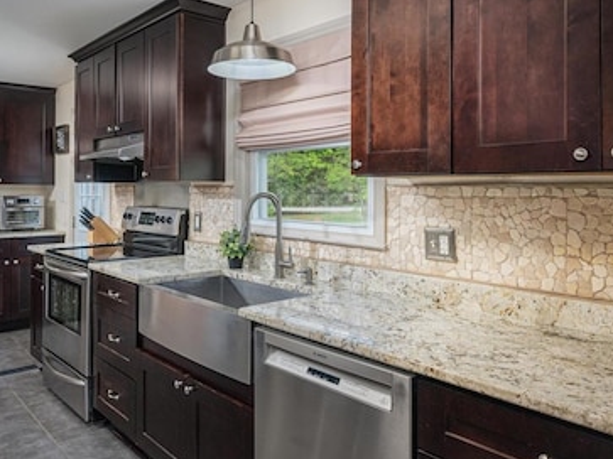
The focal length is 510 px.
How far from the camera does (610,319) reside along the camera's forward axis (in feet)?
5.11

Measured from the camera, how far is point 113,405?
2.68m

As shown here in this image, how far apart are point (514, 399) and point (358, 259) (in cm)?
113

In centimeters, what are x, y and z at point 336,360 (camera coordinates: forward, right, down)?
(152, 8, 37)

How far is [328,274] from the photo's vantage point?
2331mm

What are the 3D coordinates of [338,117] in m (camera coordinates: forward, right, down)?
(2.31, 0.14, -0.52)

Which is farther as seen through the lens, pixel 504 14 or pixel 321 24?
pixel 321 24

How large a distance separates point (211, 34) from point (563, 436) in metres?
2.53

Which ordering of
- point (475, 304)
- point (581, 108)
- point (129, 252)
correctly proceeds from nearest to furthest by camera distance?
point (581, 108), point (475, 304), point (129, 252)

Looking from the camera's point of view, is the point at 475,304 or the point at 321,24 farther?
the point at 321,24

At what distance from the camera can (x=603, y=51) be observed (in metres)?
1.26

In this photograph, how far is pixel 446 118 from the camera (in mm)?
1568

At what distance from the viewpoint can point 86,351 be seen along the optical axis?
284 cm

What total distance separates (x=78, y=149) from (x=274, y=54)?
2350 mm

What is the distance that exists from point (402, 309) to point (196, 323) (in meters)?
0.80

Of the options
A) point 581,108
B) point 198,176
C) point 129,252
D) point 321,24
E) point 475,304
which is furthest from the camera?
point 129,252

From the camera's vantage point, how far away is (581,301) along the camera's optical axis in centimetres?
162

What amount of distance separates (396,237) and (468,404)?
0.94m

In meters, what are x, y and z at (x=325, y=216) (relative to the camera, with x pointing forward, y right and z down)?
(2.55, 0.08, -0.07)

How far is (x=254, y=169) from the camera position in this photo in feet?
9.45

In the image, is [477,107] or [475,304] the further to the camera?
[475,304]

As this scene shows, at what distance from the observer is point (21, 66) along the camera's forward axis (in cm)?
410

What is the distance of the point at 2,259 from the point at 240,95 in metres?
3.13
